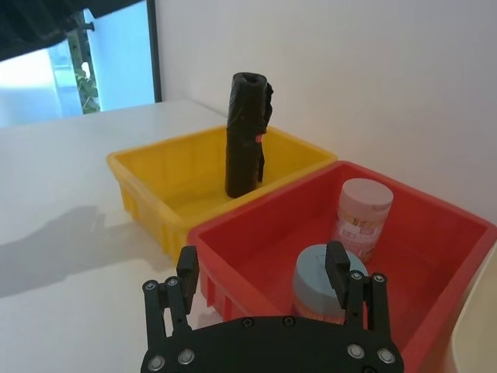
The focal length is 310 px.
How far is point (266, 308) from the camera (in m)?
0.20
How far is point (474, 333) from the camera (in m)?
0.26
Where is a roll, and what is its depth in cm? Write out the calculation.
Position in the image: (248, 134)
Edges: (226, 133), (262, 138)
Span in pixels = sqrt((262 - 226)^2 + (138 - 133)^2) = 36 px
Physical span ≈ 4.4 cm
Distance from the camera = focal length * physical span / span in pixels = 310 * 4.4 / 36 = 37.9 cm
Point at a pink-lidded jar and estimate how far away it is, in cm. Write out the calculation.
Position in the image: (363, 214)
Edges: (337, 209), (382, 226)
Span in pixels = sqrt((382 - 337)^2 + (226 - 209)^2) = 48 px
Physical span ≈ 4.7 cm
Distance from the camera = focal length * physical span / span in pixels = 310 * 4.7 / 48 = 30.4 cm
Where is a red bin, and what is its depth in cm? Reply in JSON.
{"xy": [435, 256], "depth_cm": 32.9}
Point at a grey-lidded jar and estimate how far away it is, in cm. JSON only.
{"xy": [317, 281], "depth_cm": 19.9}
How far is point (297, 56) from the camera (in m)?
0.50
